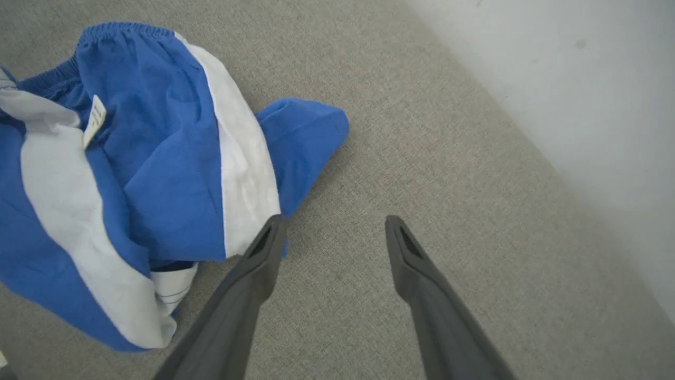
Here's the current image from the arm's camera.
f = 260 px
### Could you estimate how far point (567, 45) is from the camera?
0.289 m

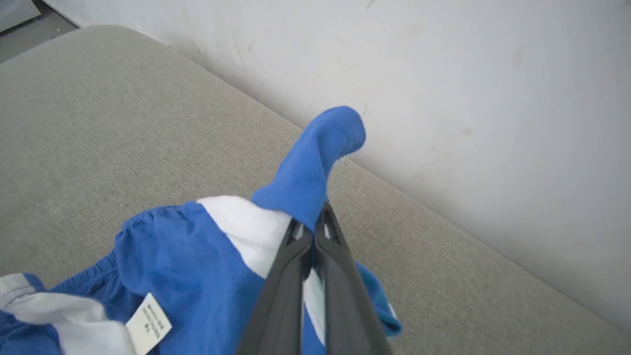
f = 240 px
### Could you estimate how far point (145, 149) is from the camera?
0.290 m

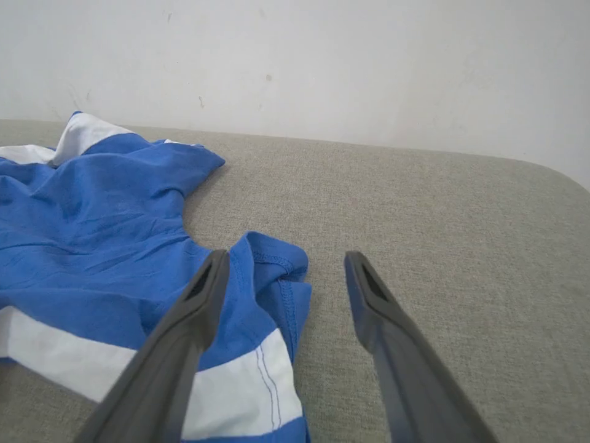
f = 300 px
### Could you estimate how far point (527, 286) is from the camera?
0.221 m

